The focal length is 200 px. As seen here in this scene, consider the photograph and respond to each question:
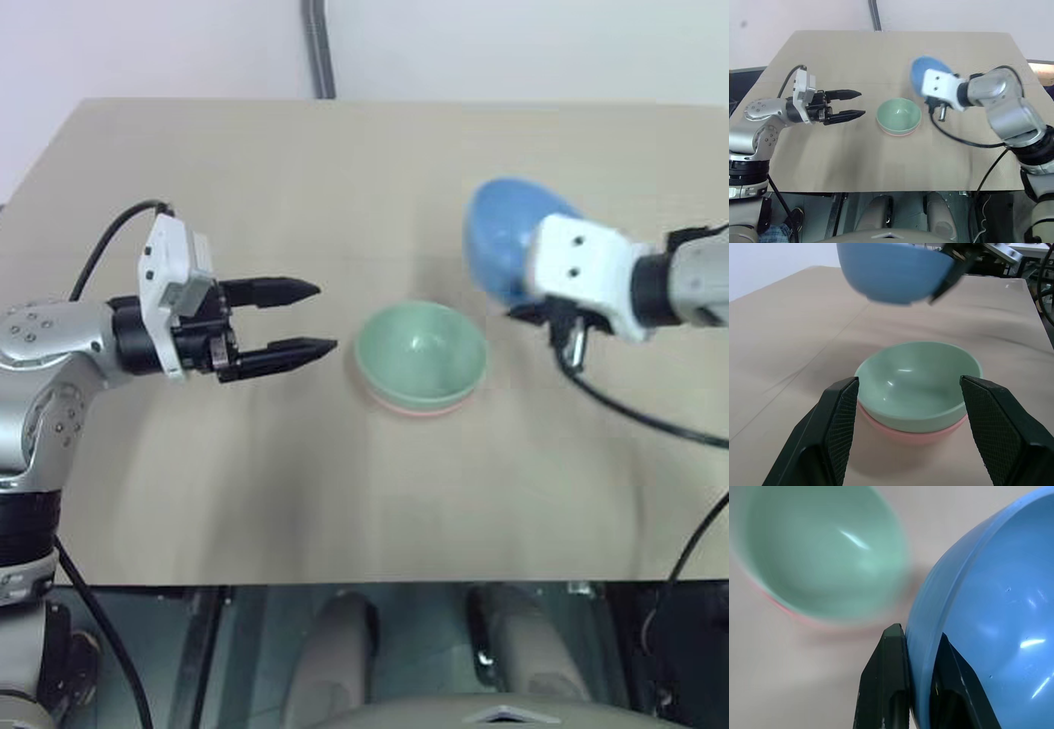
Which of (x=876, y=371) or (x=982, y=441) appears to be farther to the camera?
(x=876, y=371)

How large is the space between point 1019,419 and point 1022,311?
0.496 meters

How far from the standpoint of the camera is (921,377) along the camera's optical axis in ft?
0.904

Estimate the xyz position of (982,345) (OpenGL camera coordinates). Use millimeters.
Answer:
(168, 37, -368)

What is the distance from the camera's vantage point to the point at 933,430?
0.607 feet

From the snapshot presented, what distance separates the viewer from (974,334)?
0.398 m

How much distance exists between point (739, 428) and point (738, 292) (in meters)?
0.596

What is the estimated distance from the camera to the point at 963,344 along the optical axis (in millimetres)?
377

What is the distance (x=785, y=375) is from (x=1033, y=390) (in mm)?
388

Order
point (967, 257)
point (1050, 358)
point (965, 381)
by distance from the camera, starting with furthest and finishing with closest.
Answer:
point (1050, 358) > point (967, 257) > point (965, 381)

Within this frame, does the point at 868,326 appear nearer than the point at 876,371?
No

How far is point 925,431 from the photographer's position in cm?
18.5

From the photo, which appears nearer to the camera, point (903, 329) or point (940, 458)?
point (940, 458)

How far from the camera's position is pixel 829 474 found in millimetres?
62

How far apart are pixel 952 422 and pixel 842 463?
0.454 feet

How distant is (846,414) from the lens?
0.077m

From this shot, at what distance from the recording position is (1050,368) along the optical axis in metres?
0.311

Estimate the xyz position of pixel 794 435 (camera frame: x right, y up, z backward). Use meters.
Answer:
(-0.030, -0.022, -0.061)

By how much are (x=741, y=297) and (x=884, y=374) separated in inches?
26.34

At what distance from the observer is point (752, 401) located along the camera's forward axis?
0.987 ft

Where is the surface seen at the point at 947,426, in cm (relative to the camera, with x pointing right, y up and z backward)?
(5.3, -5.9, -18.9)

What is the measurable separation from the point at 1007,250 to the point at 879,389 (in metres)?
0.216

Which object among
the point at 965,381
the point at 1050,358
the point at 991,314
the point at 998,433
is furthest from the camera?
the point at 991,314
